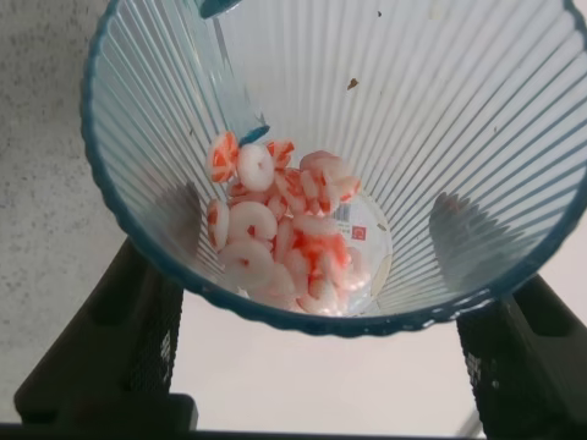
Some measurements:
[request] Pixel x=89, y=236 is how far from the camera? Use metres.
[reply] It's 0.338m away.
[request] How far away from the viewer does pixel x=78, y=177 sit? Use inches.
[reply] Roughly 11.9in.
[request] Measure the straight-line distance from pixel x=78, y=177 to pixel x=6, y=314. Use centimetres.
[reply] I'd say 11.1cm.
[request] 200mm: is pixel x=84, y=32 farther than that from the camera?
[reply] yes
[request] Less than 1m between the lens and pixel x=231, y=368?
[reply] yes
